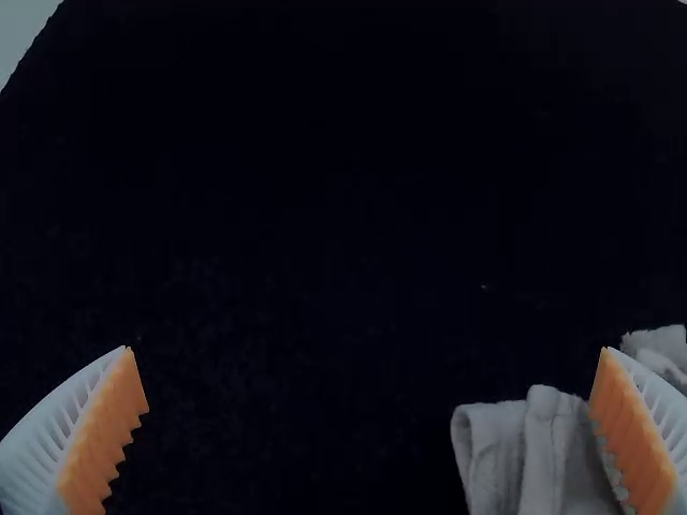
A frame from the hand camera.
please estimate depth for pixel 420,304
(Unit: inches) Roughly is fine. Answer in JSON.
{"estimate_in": 11}
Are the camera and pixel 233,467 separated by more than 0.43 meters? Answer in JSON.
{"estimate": false}
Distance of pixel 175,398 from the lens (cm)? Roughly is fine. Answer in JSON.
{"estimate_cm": 24}
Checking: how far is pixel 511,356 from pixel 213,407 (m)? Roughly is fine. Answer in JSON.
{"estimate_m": 0.14}
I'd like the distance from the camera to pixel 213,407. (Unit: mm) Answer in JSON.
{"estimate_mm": 239}
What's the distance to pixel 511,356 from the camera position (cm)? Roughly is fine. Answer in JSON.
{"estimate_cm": 28}
